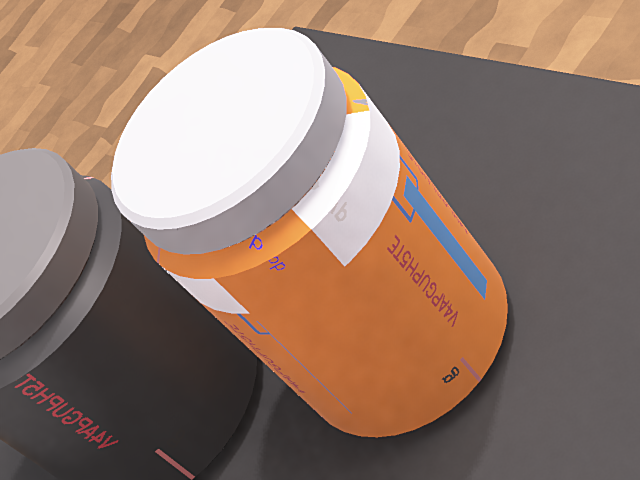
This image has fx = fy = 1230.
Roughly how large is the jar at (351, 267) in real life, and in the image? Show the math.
Actual size ≈ 12.5 cm
Opposite edges: (163, 78), (472, 388)
Size in the image = √((472 − 163)² + (388 − 78)²) = 438 px
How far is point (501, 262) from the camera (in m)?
0.389
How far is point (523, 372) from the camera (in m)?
0.360
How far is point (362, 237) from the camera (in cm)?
31.2
